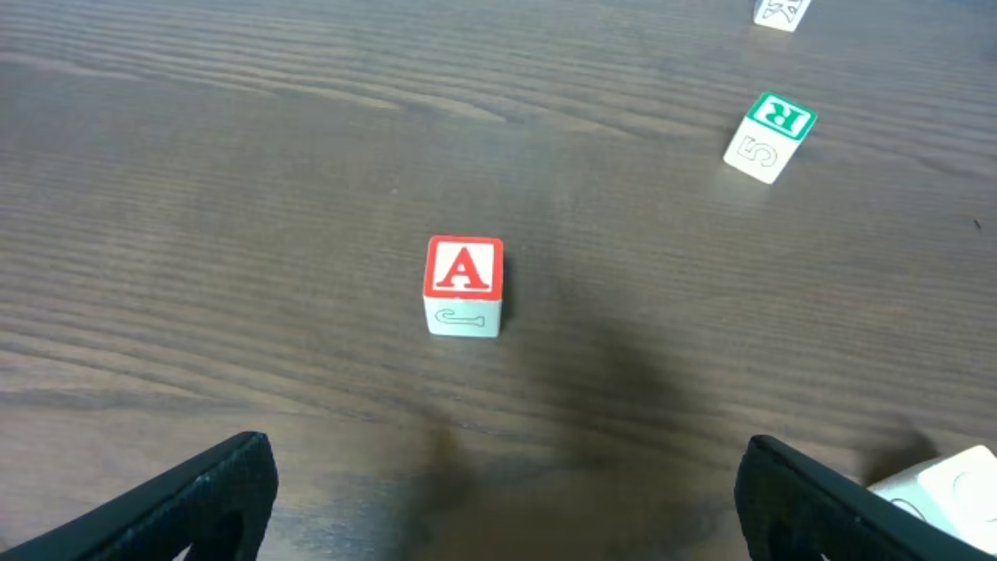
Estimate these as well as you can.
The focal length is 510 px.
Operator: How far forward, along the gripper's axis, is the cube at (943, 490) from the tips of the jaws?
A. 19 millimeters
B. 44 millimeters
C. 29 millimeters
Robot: B
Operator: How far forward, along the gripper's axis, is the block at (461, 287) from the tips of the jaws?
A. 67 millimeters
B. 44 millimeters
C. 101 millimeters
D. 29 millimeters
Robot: C
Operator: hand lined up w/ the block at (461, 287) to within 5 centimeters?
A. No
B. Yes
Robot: B
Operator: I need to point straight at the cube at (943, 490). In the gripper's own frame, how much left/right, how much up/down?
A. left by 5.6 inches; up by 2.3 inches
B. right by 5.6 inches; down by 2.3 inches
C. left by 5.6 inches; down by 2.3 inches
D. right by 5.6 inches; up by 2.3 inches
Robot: B
